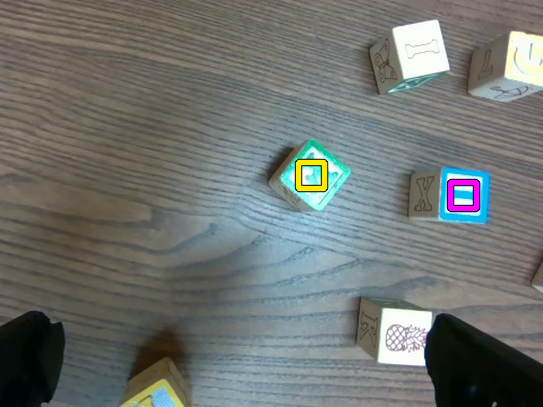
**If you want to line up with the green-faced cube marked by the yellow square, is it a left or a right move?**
In the photo, the green-faced cube marked by the yellow square is found to the right of the gripper.

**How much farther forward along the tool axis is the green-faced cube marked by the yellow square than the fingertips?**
Looking down the gripper's axis, the fingertips are behind the green-faced cube marked by the yellow square by 0.12 m.

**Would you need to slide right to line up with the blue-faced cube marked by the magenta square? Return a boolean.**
true

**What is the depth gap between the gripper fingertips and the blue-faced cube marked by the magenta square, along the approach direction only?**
Projected onto the approach axis, the distance from the fingertips to the blue-faced cube marked by the magenta square comes to 0.12 m.

